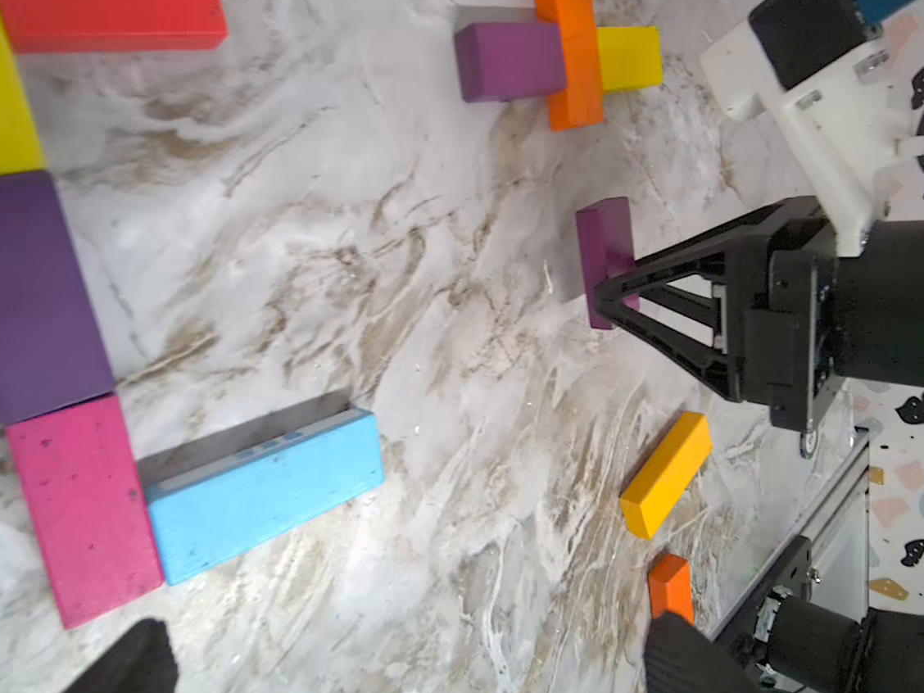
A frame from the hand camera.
the pink block at [72, 446] actual length (centimeters) = 5.9
the blue block at [247, 497] real width (centimeters) = 3.1
length of the blue block at [247, 497] (centimeters) = 8.3
the blue block at [247, 497] or the pink block at [72, 446] farther away = blue block
